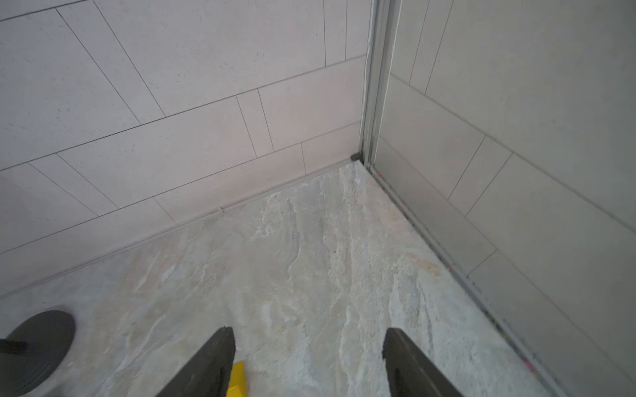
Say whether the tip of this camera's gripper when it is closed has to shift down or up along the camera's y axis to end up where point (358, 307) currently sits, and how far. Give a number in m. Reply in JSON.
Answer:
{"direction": "down", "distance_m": 0.092}

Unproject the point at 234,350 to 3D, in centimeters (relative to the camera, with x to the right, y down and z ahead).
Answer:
(-3.2, 5.7, 9.5)

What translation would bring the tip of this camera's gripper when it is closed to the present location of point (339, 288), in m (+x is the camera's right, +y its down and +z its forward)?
(0.045, 0.072, 0.258)

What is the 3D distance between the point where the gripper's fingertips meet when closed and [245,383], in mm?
272

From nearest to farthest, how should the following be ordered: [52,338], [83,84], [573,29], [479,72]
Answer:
[573,29]
[479,72]
[83,84]
[52,338]

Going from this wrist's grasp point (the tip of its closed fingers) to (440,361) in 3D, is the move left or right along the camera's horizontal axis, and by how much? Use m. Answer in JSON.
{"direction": "right", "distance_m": 0.166}

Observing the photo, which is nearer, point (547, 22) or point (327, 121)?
point (547, 22)

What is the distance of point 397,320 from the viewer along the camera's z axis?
0.316 meters

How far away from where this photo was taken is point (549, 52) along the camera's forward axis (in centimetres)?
20.1

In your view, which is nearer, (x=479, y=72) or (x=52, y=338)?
(x=479, y=72)

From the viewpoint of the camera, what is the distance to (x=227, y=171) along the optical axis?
44.4 centimetres

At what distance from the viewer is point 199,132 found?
382 millimetres

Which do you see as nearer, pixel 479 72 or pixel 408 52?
pixel 479 72

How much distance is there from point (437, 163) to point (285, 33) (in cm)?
30.2

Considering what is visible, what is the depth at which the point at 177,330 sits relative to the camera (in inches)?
13.76

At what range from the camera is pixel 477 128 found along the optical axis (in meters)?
0.286

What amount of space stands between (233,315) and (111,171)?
299 mm

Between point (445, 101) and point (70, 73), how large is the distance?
1.621ft

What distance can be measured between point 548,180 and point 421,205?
20.2 centimetres

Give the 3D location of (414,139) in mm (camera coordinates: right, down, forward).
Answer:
(185, -110, 396)

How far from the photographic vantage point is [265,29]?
320mm

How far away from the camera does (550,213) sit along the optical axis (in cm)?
23.7

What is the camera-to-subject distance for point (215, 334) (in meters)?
0.084

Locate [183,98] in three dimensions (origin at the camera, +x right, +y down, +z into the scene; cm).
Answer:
(-19.5, -15.3, 34.0)

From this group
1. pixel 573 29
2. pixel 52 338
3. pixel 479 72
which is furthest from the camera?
pixel 52 338

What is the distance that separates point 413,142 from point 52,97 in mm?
531

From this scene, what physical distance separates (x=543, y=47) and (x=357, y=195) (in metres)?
0.303
